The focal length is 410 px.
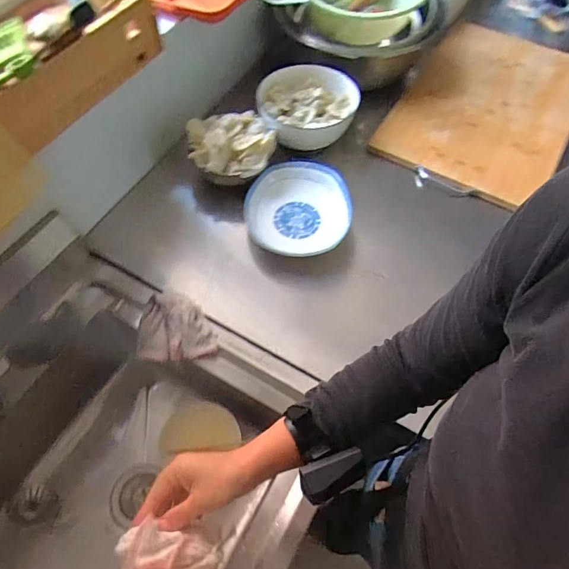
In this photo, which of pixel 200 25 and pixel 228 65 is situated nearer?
pixel 200 25

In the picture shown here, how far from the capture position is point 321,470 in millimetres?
396

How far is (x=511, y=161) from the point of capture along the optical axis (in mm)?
941

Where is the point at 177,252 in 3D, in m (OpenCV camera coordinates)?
(-0.273, -0.080, 1.018)

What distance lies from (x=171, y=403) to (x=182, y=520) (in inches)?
17.14

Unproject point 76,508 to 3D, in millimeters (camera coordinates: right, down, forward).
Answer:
(-391, 420, 716)

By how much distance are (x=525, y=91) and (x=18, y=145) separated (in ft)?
3.795

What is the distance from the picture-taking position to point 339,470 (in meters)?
0.398

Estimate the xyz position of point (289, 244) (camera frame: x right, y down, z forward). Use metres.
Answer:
(0.007, -0.075, 0.773)

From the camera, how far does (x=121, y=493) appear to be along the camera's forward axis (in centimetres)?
72.5

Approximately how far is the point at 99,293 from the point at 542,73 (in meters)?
1.237

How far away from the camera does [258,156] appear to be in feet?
2.616

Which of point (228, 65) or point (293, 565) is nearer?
point (293, 565)

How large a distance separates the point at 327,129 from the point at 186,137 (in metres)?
0.286

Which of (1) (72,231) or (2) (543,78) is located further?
(2) (543,78)

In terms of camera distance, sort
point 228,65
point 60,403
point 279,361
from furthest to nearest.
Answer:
1. point 228,65
2. point 60,403
3. point 279,361

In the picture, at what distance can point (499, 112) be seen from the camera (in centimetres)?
102.8

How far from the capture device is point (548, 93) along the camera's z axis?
3.615 feet

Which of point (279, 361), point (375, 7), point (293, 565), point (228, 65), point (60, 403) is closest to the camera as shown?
point (293, 565)

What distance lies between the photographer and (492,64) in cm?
114.7

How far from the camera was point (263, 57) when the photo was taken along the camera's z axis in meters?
0.960

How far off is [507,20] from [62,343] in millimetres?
1485

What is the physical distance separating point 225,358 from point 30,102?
1.505 feet
